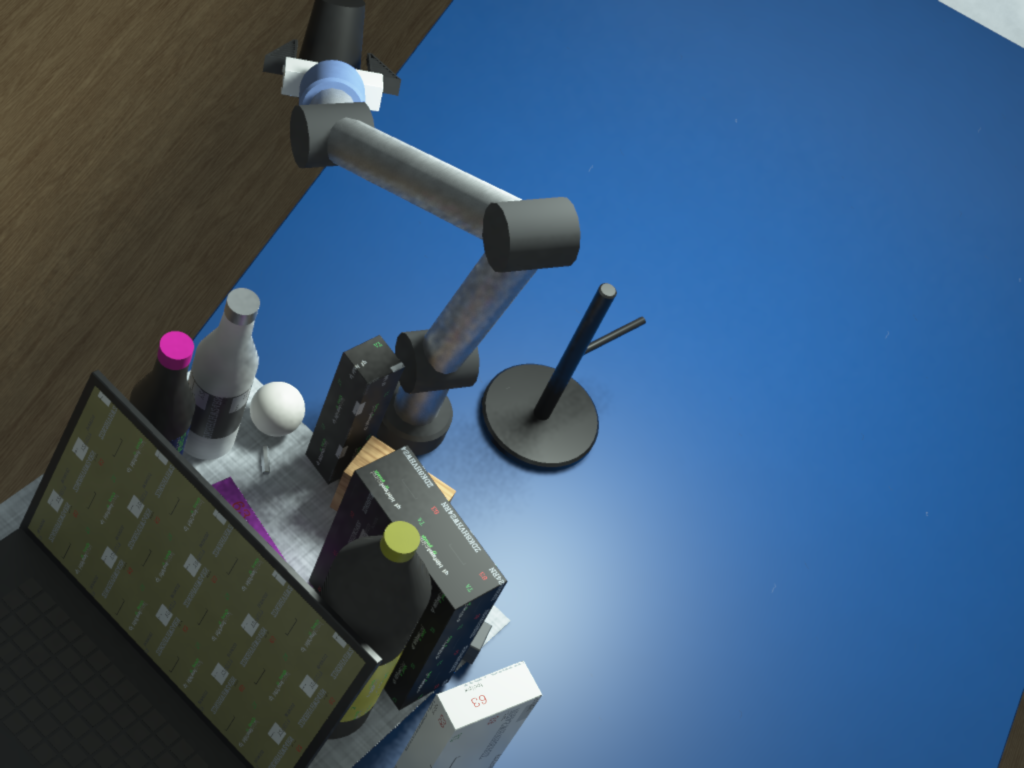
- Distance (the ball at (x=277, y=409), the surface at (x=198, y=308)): 1.19 metres.
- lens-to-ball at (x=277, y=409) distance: 1.96 metres.
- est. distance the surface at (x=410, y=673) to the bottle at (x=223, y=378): 0.33 metres.
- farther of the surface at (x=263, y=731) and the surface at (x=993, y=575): The surface at (x=993, y=575).
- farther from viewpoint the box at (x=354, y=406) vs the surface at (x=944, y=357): The surface at (x=944, y=357).
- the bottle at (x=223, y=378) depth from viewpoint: 1.85 metres.
